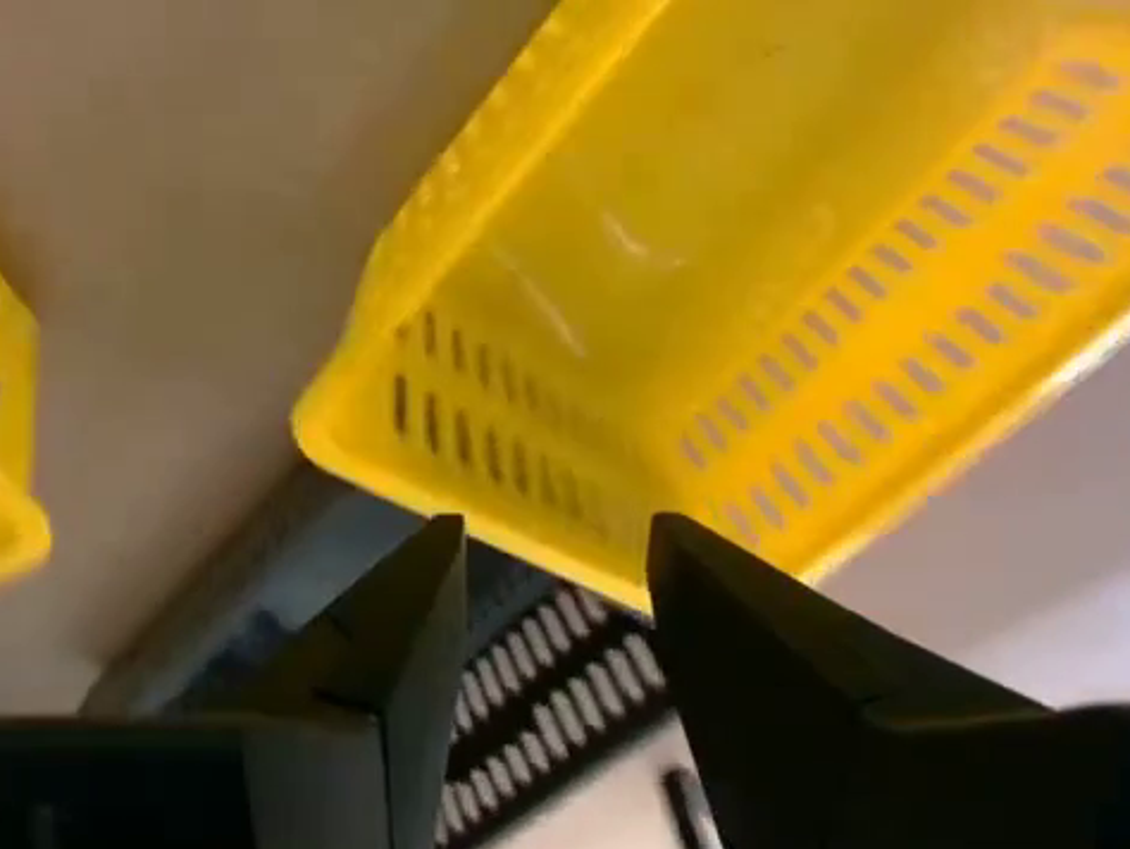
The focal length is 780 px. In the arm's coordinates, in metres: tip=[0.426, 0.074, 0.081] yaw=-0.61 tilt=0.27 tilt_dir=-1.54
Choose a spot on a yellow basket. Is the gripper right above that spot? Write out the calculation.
Yellow basket: pixel (771, 263)
Going straight down, the gripper lands at: (504, 346)
Error right in the image ≈ 0.065 m
Error up in the image ≈ 0.010 m
Image right, in the arm's axes = (cos(yaw), sin(yaw)) = (cos(-0.61), sin(-0.61)) = (0.820, -0.573)
Image up, in the arm's axes = (-sin(yaw), cos(yaw)) = (0.573, 0.820)
Move = error right × image right + error up × image up = 0.065 × (0.820, -0.573) + 0.010 × (0.573, 0.820) = (0.059, -0.029) m
Target = tip + move = (0.426, 0.074) + (0.059, -0.029) = (0.485, 0.045) m
Length of the move = √(0.059² + (-0.029)²) = 0.066 m
Lined up (within 0.02 m)? 0.066 ≥ 0.02, so no
